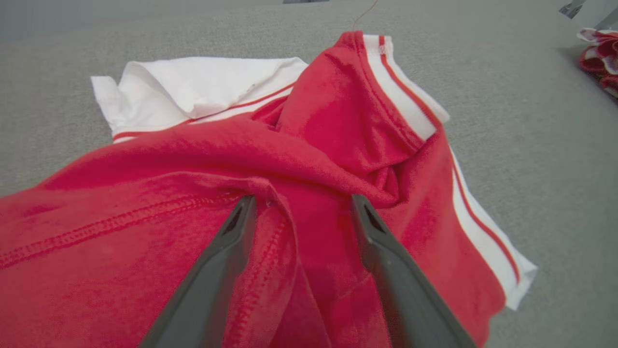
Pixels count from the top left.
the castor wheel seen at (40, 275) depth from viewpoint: Castor wheel not found
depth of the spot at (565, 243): 15.4 centimeters
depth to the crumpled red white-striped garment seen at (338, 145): 12.5 centimeters
